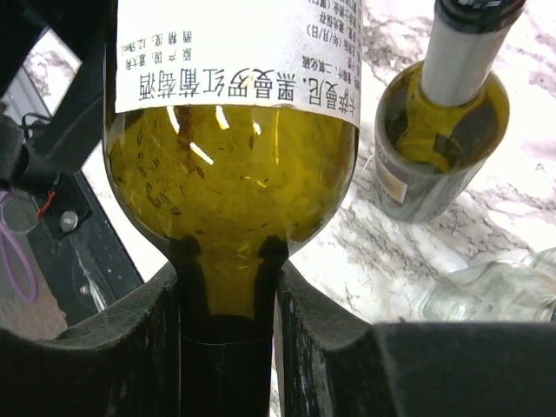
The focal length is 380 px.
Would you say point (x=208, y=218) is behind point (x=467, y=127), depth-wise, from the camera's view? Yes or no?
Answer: No.
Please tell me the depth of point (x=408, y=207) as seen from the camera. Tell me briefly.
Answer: Estimated at 33.3 cm.
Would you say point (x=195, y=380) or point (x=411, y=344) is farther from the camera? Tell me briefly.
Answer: My answer is point (x=195, y=380).
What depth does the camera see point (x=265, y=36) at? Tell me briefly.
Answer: That's 7.9 cm.
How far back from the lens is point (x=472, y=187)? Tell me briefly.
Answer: I'd say 39.5 cm.
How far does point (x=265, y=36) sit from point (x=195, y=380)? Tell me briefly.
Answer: Around 9.2 cm, point to point.
